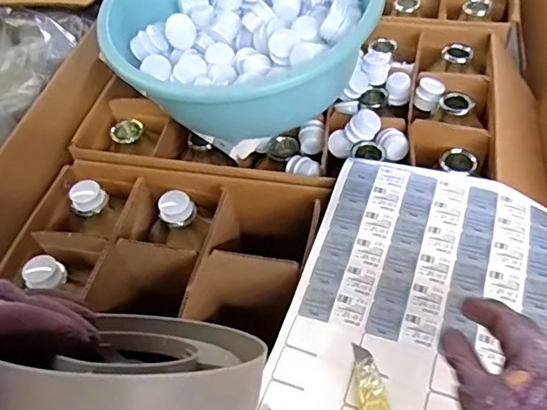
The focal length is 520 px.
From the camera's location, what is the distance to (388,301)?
0.544m

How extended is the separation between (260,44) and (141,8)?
0.201 metres

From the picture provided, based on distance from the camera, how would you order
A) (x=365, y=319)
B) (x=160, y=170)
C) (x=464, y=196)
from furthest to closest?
1. (x=160, y=170)
2. (x=464, y=196)
3. (x=365, y=319)

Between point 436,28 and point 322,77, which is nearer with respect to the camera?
point 322,77

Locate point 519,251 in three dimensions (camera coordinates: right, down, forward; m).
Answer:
(0.269, 0.051, 0.558)

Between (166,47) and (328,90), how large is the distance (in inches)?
9.09

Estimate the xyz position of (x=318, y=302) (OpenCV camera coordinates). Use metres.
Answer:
(0.049, 0.104, 0.554)

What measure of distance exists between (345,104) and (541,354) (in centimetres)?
48.5

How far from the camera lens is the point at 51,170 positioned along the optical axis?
744mm

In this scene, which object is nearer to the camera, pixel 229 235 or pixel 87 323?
pixel 87 323

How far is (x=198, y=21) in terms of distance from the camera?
75.5 cm

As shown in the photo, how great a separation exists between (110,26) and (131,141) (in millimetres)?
160

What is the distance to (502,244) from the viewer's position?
56.5 centimetres

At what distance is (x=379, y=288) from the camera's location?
0.555 m

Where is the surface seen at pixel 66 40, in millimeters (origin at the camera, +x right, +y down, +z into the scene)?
(-310, -247, 797)

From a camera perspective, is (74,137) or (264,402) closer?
(264,402)

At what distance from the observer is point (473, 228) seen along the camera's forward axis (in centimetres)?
58.1

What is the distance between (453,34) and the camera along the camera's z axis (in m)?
0.836

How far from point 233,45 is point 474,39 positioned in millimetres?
395

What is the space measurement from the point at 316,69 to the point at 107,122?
381mm

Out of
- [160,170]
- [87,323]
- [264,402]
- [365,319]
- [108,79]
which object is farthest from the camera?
[108,79]

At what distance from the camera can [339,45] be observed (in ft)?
1.956

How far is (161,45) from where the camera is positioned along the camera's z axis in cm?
71.4
